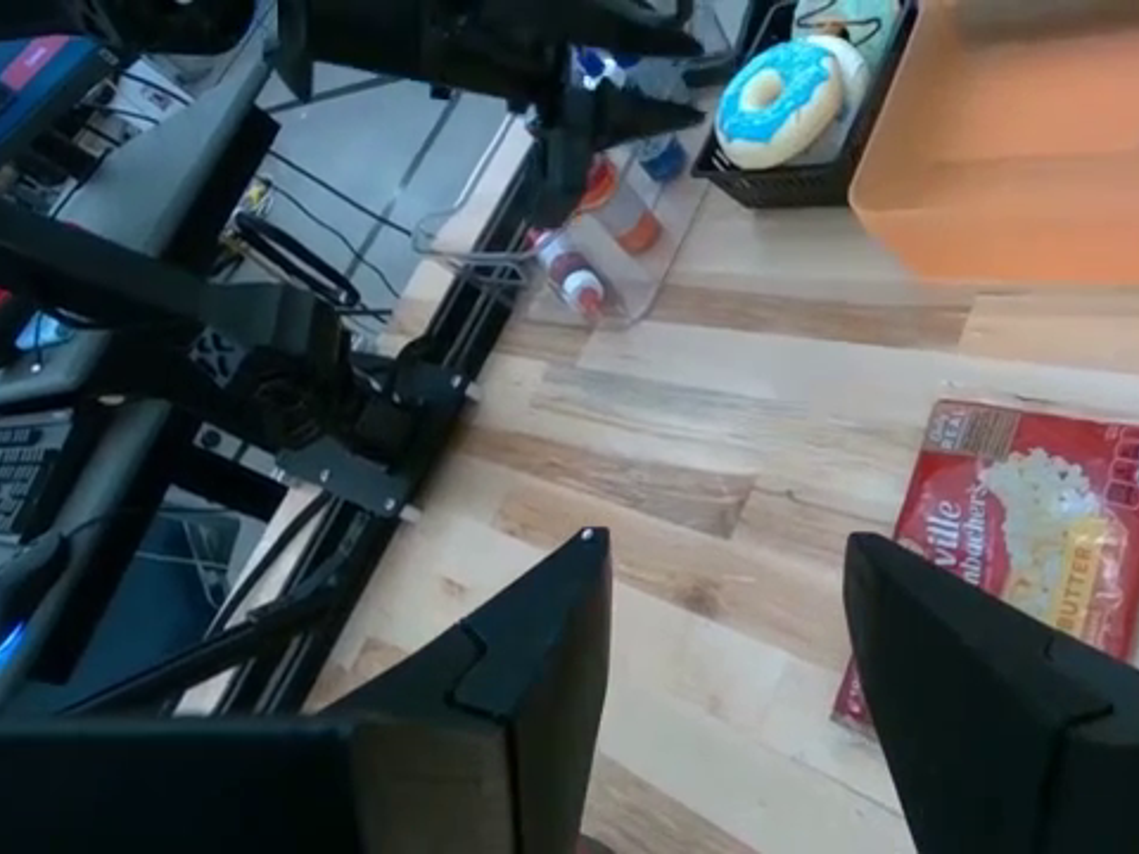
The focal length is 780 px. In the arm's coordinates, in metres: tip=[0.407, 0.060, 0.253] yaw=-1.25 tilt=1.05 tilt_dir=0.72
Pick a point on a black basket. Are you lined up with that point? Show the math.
Black basket: at (812, 186)
Where the gripper would land, going straight down: (1074, 786)
Gap right in the picture ≈ -0.055 m
Gap up in the picture ≈ 0.343 m
Picture right, in the arm's axes = (cos(yaw), sin(yaw)) = (cos(-1.25), sin(-1.25)) = (0.315, -0.949)
Picture up, in the arm's axes = (-sin(yaw), cos(yaw)) = (0.949, 0.315)
Move = gap right * picture right + gap up * picture up = -0.055 * (0.315, -0.949) + 0.343 * (0.949, 0.315) = (0.308, 0.160) m
New position = tip + move = (0.407, 0.060) + (0.308, 0.160) = (0.715, 0.220) m
Length of the move = sqrt(0.308^2 + 0.160^2) = 0.347 m
Lined up (within 0.02 m)? 0.347 >= 0.02, so no
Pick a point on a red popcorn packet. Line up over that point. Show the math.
Red popcorn packet: at (1040, 485)
Where the gripper would land, going straight down: (1074, 786)
Gap right in the picture ≈ 0.020 m (measured parallel to the ground, though from here the point appears left of the landing spot)
Gap up in the picture ≈ 0.119 m
Picture right, in the arm's axes = (cos(yaw), sin(yaw)) = (cos(-1.25), sin(-1.25)) = (0.315, -0.949)
Picture up, in the arm's axes = (-sin(yaw), cos(yaw)) = (0.949, 0.315)
Move = gap right * picture right + gap up * picture up = 0.020 * (0.315, -0.949) + 0.119 * (0.949, 0.315) = (0.119, 0.019) m
New position = tip + move = (0.407, 0.060) + (0.119, 0.019) = (0.526, 0.079) m
Length of the move = sqrt(0.119^2 + 0.019^2) = 0.121 m
Already lined up (within 0.02 m)? 0.121 >= 0.02, so no
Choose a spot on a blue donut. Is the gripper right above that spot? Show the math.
Blue donut: at (770, 122)
Where the gripper would land, going straight down: (1074, 786)
Gap right in the picture ≈ -0.062 m
Gap up in the picture ≈ 0.366 m
Picture right, in the arm's axes = (cos(yaw), sin(yaw)) = (cos(-1.25), sin(-1.25)) = (0.315, -0.949)
Picture up, in the arm's axes = (-sin(yaw), cos(yaw)) = (0.949, 0.315)
Move = gap right * picture right + gap up * picture up = -0.062 * (0.315, -0.949) + 0.366 * (0.949, 0.315) = (0.328, 0.174) m
New position = tip + move = (0.407, 0.060) + (0.328, 0.174) = (0.735, 0.234) m
Length of the move = sqrt(0.328^2 + 0.174^2) = 0.371 m
Lined up (within 0.02 m)? 0.371 >= 0.02, so no
